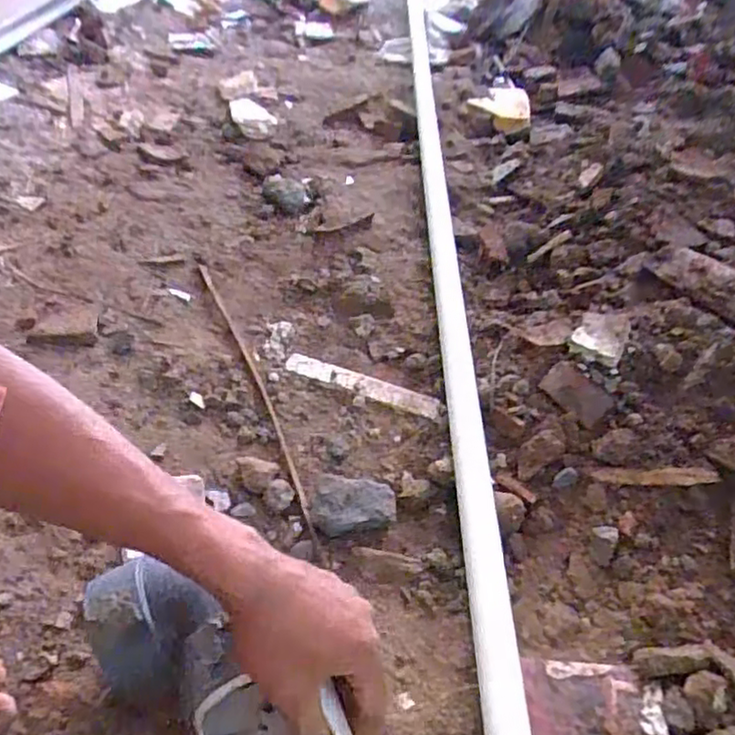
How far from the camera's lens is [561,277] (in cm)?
83.7

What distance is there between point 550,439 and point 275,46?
1.123 metres

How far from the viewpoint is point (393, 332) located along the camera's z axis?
2.564 ft

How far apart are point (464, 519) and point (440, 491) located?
40mm

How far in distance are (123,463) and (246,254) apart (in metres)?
0.572

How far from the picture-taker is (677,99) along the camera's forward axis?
3.954 ft

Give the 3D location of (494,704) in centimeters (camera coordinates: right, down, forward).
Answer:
(9.6, 25.4, 50.1)

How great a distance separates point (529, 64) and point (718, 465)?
1089 mm

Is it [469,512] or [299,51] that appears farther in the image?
[299,51]

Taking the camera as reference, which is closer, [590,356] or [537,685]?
[537,685]

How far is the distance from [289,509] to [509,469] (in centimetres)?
21.2

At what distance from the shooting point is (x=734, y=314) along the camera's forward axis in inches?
26.07

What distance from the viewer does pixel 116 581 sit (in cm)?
46.0

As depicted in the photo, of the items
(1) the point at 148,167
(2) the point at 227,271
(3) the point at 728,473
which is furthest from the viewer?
(1) the point at 148,167

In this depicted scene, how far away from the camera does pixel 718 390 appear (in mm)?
628

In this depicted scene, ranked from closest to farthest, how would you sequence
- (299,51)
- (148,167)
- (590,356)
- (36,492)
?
(36,492), (590,356), (148,167), (299,51)

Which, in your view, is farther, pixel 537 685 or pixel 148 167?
pixel 148 167

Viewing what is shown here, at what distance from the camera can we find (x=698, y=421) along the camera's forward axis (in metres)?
0.616

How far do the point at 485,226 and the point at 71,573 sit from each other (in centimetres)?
67.8

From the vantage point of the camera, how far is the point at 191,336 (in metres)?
0.768

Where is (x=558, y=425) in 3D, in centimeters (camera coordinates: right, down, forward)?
(18.7, 5.7, 65.7)

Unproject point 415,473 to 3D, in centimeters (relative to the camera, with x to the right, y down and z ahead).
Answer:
(4.8, 10.4, 65.8)

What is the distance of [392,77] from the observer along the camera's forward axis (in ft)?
4.468
